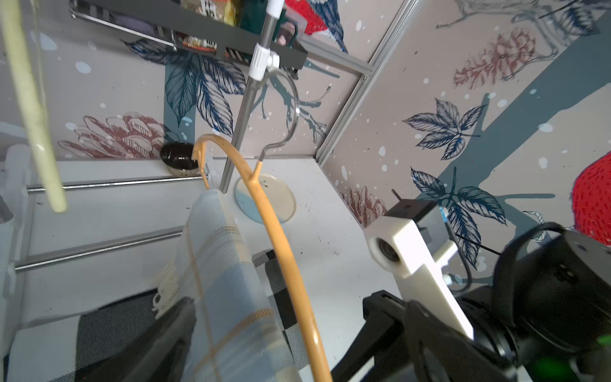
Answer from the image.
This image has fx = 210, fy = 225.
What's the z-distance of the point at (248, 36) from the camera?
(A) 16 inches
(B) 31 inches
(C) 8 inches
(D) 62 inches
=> A
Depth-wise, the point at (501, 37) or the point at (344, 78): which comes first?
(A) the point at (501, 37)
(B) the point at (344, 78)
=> A
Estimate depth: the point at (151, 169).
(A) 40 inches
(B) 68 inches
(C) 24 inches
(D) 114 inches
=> C
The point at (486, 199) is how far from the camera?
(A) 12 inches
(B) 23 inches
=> B
